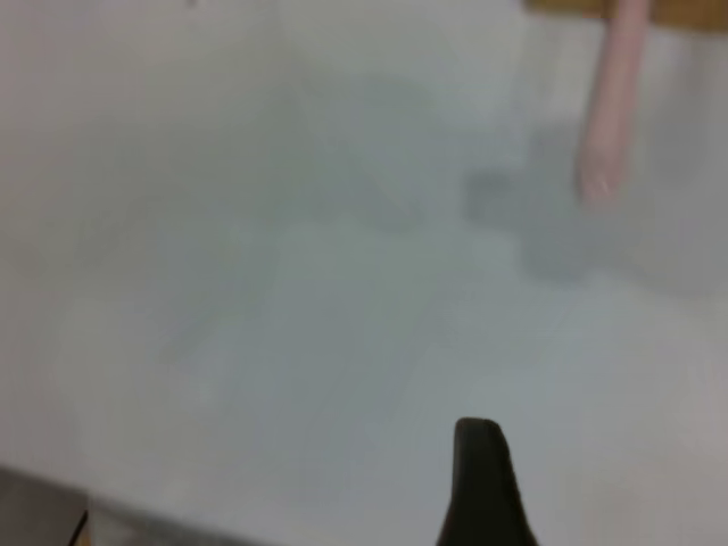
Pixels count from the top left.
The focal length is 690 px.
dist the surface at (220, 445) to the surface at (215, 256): 9.7 cm.
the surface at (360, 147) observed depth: 27.6 cm.
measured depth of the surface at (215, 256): 30.9 cm.
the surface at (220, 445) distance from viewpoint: 34.1 cm.
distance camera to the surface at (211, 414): 33.7 cm.
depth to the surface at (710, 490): 27.9 cm.
